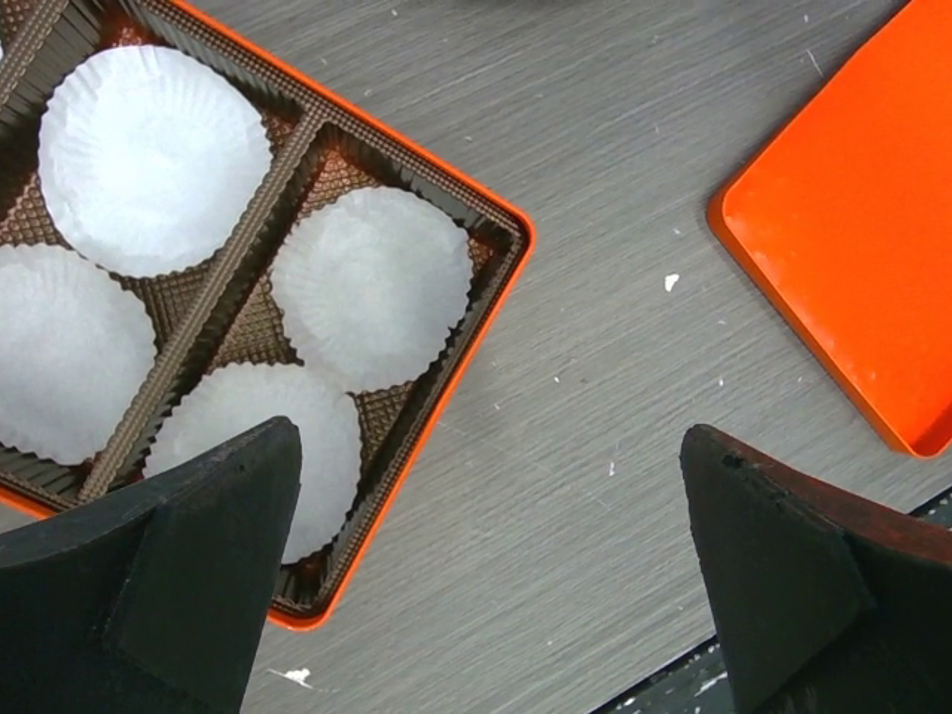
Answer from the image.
On which side should I place a label so it stays clear of the orange box seen at (922, 219), right or left?
left
Which way should the gripper drift, right or left, to steer clear of the paper cup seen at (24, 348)?
right
Is the claim 'the paper cup is not on the right side of the photo' correct?
yes
